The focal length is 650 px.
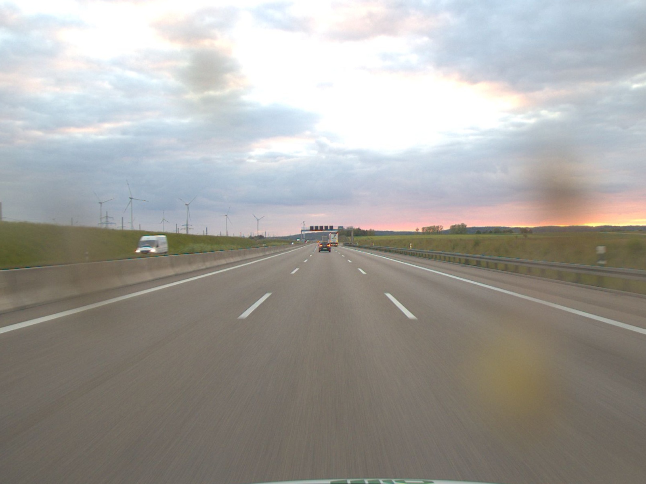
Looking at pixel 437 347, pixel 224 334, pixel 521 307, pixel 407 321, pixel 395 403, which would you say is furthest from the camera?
pixel 521 307

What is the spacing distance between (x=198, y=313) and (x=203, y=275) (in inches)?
581

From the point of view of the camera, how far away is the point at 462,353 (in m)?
8.94

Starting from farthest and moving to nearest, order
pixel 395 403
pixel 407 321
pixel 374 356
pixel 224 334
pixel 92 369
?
pixel 407 321 → pixel 224 334 → pixel 374 356 → pixel 92 369 → pixel 395 403

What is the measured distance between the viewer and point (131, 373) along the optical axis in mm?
7544

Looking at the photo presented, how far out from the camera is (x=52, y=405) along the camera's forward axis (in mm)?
6120

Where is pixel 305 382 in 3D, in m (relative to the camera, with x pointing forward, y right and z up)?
(7.11, -0.19, -1.46)

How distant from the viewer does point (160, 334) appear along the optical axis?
10.6 metres

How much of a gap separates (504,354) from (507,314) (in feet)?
16.6

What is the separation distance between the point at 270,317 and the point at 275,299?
4.06 meters

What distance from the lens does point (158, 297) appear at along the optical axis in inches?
694

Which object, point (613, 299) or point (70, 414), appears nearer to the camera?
point (70, 414)

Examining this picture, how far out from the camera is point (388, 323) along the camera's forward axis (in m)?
12.2

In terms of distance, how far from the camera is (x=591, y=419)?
221 inches

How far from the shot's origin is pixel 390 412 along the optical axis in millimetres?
5912

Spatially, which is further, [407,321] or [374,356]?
[407,321]

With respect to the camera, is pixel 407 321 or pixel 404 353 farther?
pixel 407 321

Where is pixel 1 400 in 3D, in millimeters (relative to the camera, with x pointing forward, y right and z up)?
(6332, -3059, -1437)

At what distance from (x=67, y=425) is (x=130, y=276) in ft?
55.2

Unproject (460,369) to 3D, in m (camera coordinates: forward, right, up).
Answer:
(7.85, 1.66, -1.48)

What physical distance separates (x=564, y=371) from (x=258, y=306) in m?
8.77

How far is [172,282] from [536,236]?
986 inches

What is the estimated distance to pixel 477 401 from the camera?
6285mm
